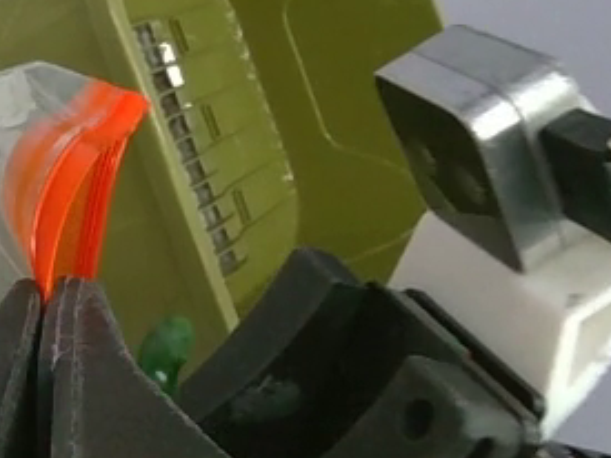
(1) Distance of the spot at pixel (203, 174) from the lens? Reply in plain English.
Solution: The estimated depth of the spot at pixel (203, 174) from the camera is 65.8 cm.
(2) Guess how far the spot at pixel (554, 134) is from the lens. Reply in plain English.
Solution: The depth of the spot at pixel (554, 134) is 19.4 cm.
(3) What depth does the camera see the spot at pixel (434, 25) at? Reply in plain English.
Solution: The spot at pixel (434, 25) lies at roughly 68.4 cm from the camera.
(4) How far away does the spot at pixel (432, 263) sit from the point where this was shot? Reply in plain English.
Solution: The spot at pixel (432, 263) is at a depth of 22.8 cm.
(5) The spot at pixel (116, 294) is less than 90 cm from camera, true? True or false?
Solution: True.
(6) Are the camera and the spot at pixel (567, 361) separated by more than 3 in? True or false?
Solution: True.
